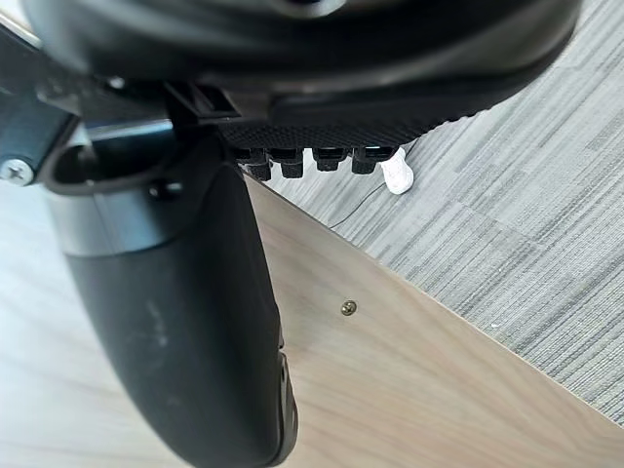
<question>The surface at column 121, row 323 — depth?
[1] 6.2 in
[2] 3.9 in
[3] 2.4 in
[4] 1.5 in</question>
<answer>3</answer>
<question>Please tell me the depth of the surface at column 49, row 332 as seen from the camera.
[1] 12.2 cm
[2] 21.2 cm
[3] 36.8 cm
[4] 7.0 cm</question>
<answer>1</answer>
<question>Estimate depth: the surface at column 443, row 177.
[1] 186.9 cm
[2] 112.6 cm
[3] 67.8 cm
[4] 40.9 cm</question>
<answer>2</answer>
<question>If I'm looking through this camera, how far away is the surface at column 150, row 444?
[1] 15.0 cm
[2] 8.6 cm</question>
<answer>1</answer>
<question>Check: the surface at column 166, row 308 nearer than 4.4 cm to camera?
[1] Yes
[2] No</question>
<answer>2</answer>
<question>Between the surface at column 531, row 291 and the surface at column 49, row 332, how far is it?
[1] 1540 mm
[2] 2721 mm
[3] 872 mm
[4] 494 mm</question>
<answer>3</answer>
